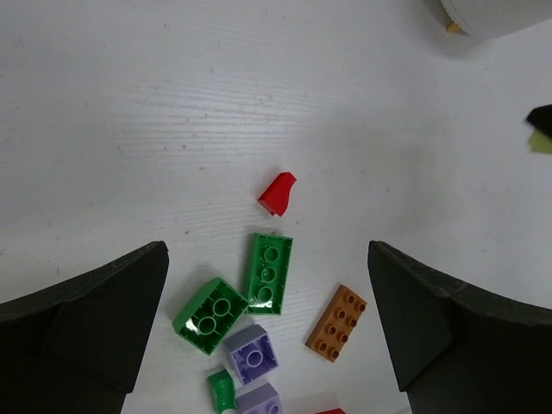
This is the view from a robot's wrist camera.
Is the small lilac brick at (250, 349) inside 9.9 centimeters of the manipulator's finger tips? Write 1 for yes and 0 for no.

0

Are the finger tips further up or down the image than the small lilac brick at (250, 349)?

up

